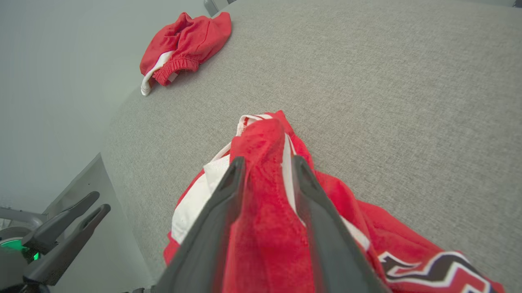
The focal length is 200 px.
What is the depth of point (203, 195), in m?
0.18
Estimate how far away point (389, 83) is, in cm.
19.0
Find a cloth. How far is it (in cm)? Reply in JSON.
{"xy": [187, 42], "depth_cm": 31.8}
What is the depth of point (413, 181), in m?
0.14
